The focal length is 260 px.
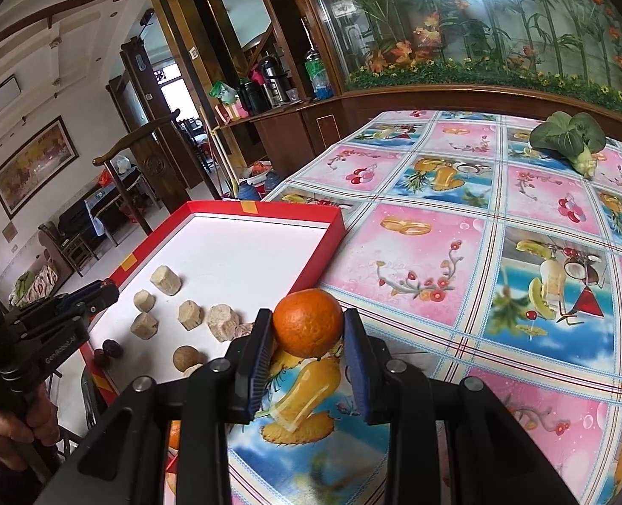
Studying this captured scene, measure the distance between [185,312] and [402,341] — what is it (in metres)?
0.18

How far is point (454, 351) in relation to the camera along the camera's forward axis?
0.14 meters

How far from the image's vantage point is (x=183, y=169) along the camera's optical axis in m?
3.34

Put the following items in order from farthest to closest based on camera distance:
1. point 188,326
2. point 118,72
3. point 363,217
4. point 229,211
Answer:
point 118,72 → point 229,211 → point 363,217 → point 188,326

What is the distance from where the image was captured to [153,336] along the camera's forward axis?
0.22 m

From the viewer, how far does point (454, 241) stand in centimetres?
21.5

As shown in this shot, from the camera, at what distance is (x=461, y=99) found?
35.09 inches

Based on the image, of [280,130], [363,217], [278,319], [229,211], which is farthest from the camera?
[280,130]

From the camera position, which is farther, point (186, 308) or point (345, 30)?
point (345, 30)

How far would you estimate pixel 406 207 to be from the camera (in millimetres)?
274

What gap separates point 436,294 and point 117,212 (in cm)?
432.4

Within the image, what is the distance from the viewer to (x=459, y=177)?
290 millimetres

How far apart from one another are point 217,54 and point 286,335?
7.537 ft

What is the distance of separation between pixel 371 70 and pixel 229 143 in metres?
1.33

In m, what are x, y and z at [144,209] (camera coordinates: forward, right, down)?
(3.508, -2.628, -0.672)

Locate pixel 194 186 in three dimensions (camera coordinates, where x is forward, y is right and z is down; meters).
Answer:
(3.479, -1.693, -0.963)

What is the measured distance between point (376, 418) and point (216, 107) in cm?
215.8

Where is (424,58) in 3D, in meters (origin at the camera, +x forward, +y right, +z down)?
(0.907, 0.548, -0.926)

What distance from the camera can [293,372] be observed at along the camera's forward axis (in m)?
0.17

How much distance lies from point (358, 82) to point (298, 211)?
1318 mm

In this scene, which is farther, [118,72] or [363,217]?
[118,72]

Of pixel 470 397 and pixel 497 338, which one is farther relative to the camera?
pixel 497 338

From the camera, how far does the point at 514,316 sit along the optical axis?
14.1 cm
